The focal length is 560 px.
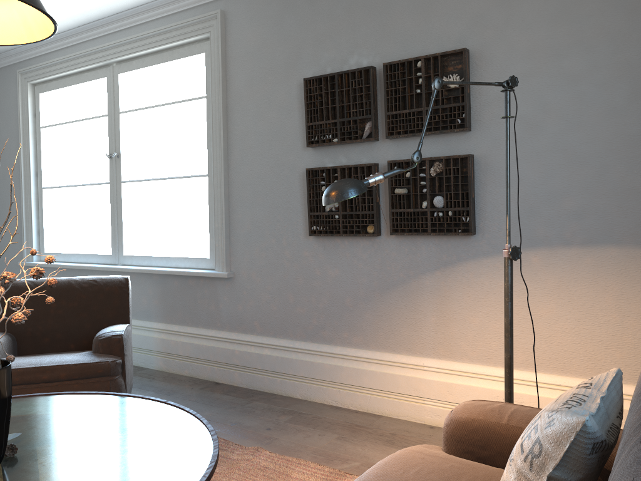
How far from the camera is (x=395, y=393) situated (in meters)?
3.13

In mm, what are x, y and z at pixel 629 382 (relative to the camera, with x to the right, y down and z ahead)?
(1406, 665, 2527)

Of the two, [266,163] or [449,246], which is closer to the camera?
[449,246]

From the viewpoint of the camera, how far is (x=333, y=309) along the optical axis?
11.1ft

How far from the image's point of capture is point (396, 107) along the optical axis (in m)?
3.08

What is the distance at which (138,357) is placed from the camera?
14.3 ft

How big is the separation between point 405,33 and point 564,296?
163 centimetres

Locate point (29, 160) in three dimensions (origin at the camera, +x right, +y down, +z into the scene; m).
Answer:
(-2.71, -0.71, 5.16)

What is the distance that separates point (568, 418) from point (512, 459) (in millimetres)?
219

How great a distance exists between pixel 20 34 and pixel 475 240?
86.4 inches

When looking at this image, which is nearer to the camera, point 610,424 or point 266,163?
point 610,424

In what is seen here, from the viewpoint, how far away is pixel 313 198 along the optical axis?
3.38 m

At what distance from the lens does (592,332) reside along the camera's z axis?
2.60m

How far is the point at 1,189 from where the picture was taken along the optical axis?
5.47m

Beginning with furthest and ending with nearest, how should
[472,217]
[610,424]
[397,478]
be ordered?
[472,217], [397,478], [610,424]

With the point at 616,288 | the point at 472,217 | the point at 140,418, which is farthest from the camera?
the point at 472,217

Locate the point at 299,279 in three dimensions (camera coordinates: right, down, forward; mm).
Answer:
(-133, 267, 3522)

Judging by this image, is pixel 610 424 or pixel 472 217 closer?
pixel 610 424

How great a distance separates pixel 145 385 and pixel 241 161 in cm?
168

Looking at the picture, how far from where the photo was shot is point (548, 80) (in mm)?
2669

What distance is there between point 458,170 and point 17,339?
8.80ft

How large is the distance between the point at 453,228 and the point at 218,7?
7.44 ft

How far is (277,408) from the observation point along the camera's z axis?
332 cm
